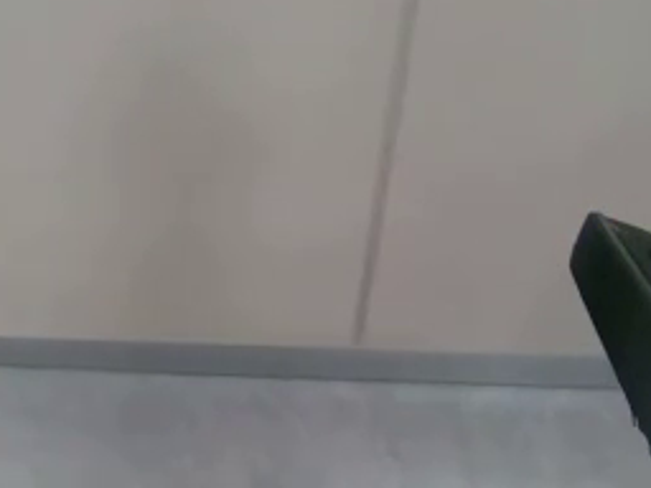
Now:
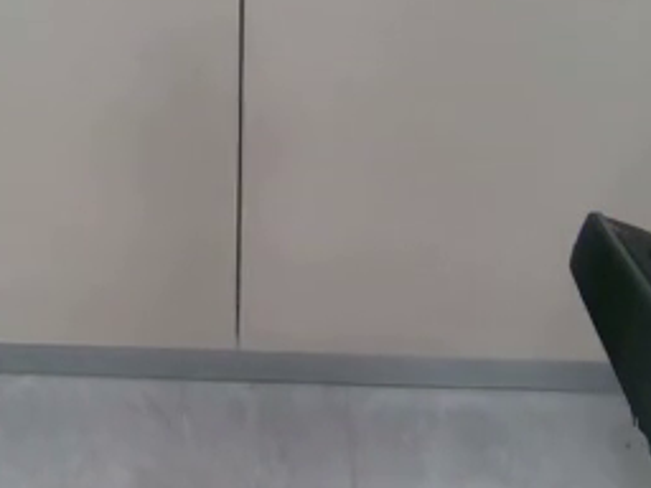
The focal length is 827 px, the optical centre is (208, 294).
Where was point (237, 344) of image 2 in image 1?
[356, 342]
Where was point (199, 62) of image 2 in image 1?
[362, 59]
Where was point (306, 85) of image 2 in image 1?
[466, 82]
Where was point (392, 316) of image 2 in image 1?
[518, 315]
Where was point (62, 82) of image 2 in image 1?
[219, 78]
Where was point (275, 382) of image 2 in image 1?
[382, 381]
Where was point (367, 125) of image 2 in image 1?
[521, 123]
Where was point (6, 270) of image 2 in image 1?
[135, 269]
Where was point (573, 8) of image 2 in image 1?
out of view
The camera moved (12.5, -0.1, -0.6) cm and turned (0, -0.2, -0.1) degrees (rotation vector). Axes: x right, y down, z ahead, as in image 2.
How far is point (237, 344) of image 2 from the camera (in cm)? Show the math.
Match in image 1: (356, 342)
Lens distortion: small
Corrected for the turn = (356, 342) rotated by (0, 0.2, 0.1) degrees = (359, 342)
Parallax in x = 359 - 237 = 122 px
Pixels from centre = 359 - 208 = 151 px
Depth = (focal length * move right - pixels from centre * move ahead) / parallax = (827 * 12.5 - 151 * (-0.6)) / 122 = (10337.5 - (-90.6)) / 122 = 10428.1 / 122 = 85.5 cm
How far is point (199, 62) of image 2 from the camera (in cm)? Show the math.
Match in image 1: (362, 59)
Lens distortion: small
Corrected for the turn = (362, 59) rotated by (0, 0.2, 0.1) degrees = (365, 59)
Parallax in x = 365 - 199 = 166 px
Pixels from centre = 365 - 208 = 157 px
Depth = (focal length * move right - pixels from centre * move ahead) / parallax = (827 * 12.5 - 157 * (-0.6)) / 166 = (10337.5 - (-94.2)) / 166 = 10431.7 / 166 = 62.8 cm
